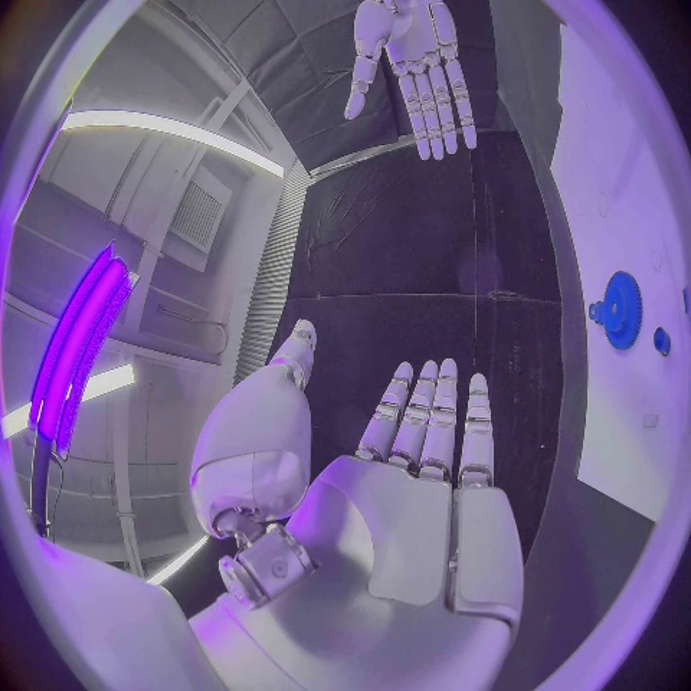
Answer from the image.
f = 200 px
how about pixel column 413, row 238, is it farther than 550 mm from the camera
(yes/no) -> Yes.
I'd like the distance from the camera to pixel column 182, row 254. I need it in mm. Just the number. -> 1168
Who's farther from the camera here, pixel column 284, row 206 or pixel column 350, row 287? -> pixel column 284, row 206
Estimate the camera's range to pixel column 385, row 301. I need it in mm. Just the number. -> 824
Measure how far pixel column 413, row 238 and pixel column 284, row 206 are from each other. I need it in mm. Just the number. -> 1126
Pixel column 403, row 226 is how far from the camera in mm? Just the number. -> 853
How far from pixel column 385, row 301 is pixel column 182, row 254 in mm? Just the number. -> 1609
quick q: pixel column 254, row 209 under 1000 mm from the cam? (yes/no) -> No.
